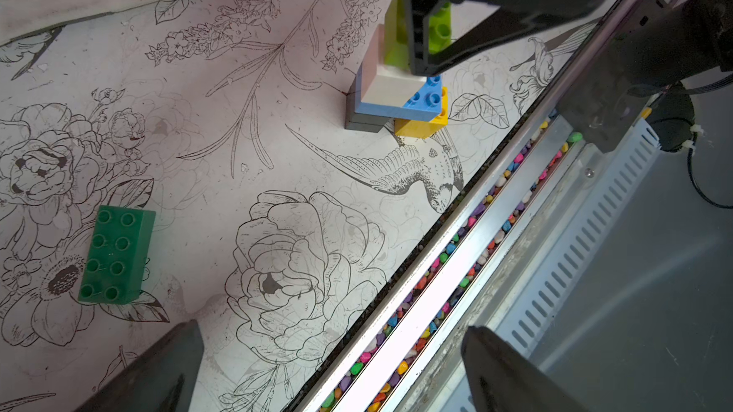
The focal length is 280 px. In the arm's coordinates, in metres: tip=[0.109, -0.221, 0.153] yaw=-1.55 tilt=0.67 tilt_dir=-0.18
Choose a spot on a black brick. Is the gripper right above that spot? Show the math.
Black brick: at (363, 119)
Going straight down, the gripper lands at: (308, 280)
Gap right in the picture ≈ 0.042 m
Gap up in the picture ≈ 0.123 m
Picture right, in the arm's axes = (cos(yaw), sin(yaw)) = (cos(-1.55), sin(-1.55)) = (0.021, -1.000)
Picture up, in the arm's axes = (-sin(yaw), cos(yaw)) = (1.000, 0.021)
Move = gap right × picture right + gap up × picture up = 0.042 × (0.021, -1.000) + 0.123 × (1.000, 0.021) = (0.124, -0.039) m
New position = tip + move = (0.109, -0.221) + (0.124, -0.039) = (0.233, -0.260) m
Distance to move = √(0.124² + (-0.039)²) = 0.130 m
Lined up (within 0.02 m)? 0.130 ≥ 0.02, so no
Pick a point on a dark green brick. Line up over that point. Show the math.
Dark green brick: at (117, 255)
Going straight down, the gripper lands at: (308, 280)
Gap right in the picture ≈ -0.138 m
Gap up in the picture ≈ 0.021 m
Picture right, in the arm's axes = (cos(yaw), sin(yaw)) = (cos(-1.55), sin(-1.55)) = (0.021, -1.000)
Picture up, in the arm's axes = (-sin(yaw), cos(yaw)) = (1.000, 0.021)
Move = gap right × picture right + gap up × picture up = -0.138 × (0.021, -1.000) + 0.021 × (1.000, 0.021) = (0.018, 0.138) m
New position = tip + move = (0.109, -0.221) + (0.018, 0.138) = (0.127, -0.083) m
Distance to move = √(0.018² + 0.138²) = 0.139 m
Lined up already (within 0.02 m)? 0.139 ≥ 0.02, so no
